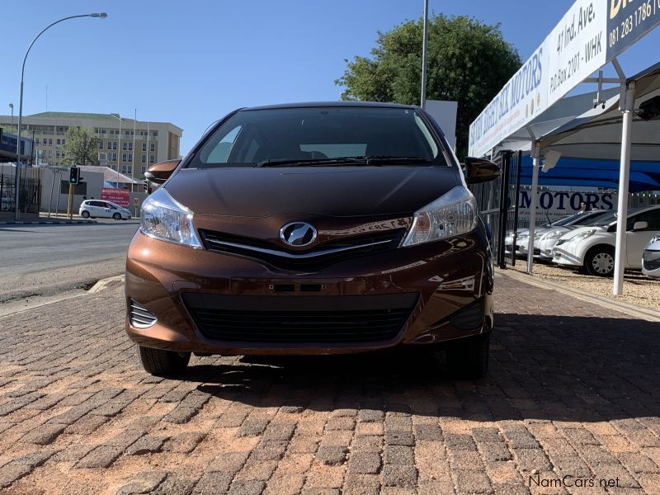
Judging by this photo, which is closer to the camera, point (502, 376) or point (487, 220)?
point (502, 376)

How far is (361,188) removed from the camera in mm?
3334

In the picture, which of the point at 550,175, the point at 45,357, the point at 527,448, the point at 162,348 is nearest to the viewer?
the point at 527,448

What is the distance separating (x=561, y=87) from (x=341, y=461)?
7930 millimetres

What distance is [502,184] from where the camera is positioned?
43.0 feet

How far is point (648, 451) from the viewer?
2551 millimetres

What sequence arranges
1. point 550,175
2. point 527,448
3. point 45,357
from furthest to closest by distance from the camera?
point 550,175
point 45,357
point 527,448

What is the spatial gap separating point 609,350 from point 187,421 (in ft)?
10.2

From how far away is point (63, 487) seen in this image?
2232 mm

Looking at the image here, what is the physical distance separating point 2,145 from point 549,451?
140 ft

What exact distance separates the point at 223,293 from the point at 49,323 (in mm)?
3044

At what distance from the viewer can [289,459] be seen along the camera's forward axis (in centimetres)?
246

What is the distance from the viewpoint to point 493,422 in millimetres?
2869

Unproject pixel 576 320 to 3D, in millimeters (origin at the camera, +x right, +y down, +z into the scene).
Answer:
(2285, 678, 6023)

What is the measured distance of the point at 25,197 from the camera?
41.4m

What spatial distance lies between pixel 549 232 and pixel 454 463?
12.0 meters

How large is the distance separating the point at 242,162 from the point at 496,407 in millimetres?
2057

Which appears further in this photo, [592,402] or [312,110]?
[312,110]

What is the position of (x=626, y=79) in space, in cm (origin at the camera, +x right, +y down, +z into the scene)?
(386, -218, 844)

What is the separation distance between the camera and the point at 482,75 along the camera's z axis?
1302 inches

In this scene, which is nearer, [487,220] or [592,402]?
[592,402]

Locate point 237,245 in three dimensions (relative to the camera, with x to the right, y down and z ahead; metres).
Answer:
(-0.44, -0.01, 3.11)

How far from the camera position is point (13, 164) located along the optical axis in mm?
56469
